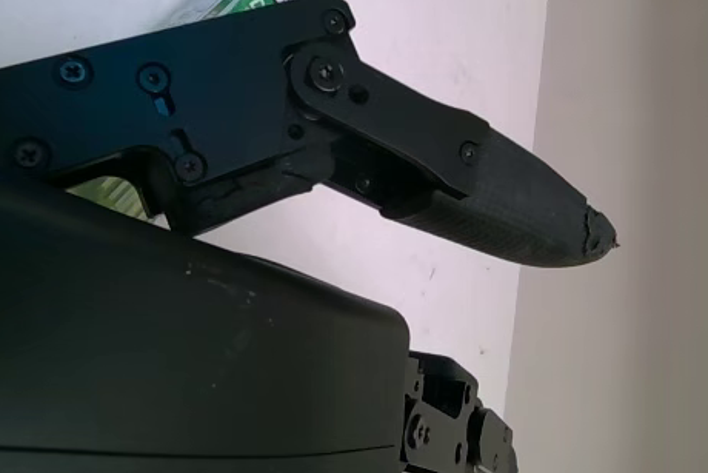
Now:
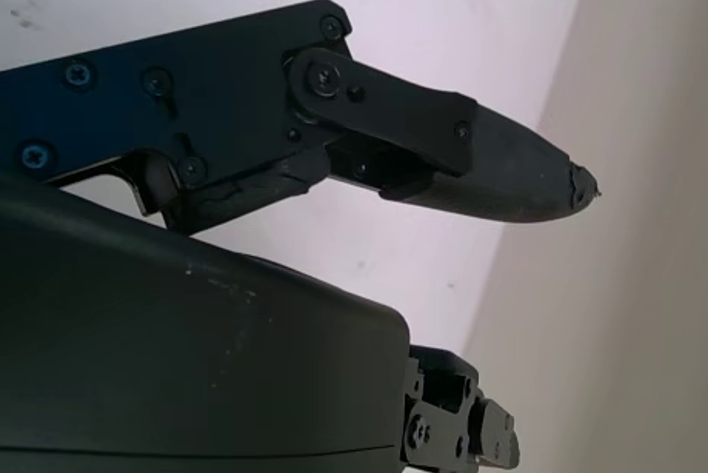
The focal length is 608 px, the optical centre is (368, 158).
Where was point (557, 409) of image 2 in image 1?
[610, 463]
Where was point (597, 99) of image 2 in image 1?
[580, 147]
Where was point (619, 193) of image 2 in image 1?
[621, 234]
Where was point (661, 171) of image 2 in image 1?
[655, 206]
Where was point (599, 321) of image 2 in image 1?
[630, 364]
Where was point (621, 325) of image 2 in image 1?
[653, 365]
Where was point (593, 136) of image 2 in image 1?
[584, 183]
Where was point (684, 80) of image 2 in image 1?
[657, 117]
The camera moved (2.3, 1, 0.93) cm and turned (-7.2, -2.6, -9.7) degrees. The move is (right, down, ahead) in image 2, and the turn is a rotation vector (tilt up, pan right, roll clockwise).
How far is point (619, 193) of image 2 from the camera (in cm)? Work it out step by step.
Match in image 1: (621, 234)
Lens distortion: small
With the camera's turn undone = (621, 234) rotated by (7.2, 2.6, 9.7) degrees = (640, 202)
Shift in x = 640 - 619 = 21 px
Pixels from centre = 640 - 368 = 272 px
Depth = (focal length * move right - pixels from centre * move ahead) / shift = (608 * 2.3 - 272 * 0.93) / 21 = (1398.4 - 252.96) / 21 = 1145.44 / 21 = 54.5 cm
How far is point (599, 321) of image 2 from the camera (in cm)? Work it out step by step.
Match in image 1: (630, 364)
Lens distortion: small
With the camera's turn undone = (630, 364) rotated by (7.2, 2.6, 9.7) degrees = (621, 327)
Shift in x = 621 - 599 = 22 px
Pixels from centre = 621 - 368 = 253 px
Depth = (focal length * move right - pixels from centre * move ahead) / shift = (608 * 2.3 - 253 * 0.93) / 22 = (1398.4 - 235.29) / 22 = 1163.11 / 22 = 52.9 cm
